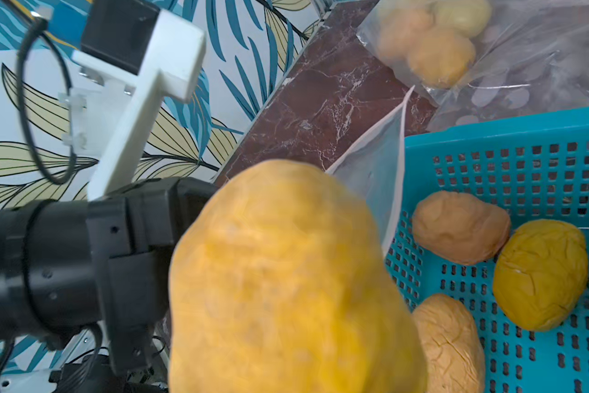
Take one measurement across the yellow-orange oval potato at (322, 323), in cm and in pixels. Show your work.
Physical span ~ 5.6 cm
Edge pixels: (171, 323), (414, 323)
Span in the image = 414 - 171 = 243 px
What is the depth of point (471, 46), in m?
0.380
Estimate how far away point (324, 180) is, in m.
0.080
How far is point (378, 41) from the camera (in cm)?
48.2
